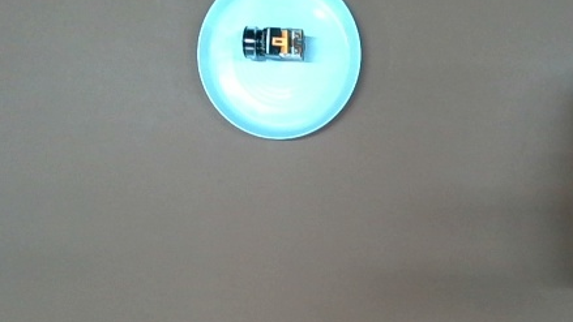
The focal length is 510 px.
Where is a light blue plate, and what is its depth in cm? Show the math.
Location: (269, 98)
Endpoints: (197, 54), (360, 54)
Size in the image = 360 − 197 = 163 px
Real size ≈ 18.5 cm
Depth = focal length × real size / size in the image = 510 × 18.5 / 163 = 57.9 cm
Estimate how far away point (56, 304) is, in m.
0.65
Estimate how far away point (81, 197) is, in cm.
62.3
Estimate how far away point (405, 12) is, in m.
0.57
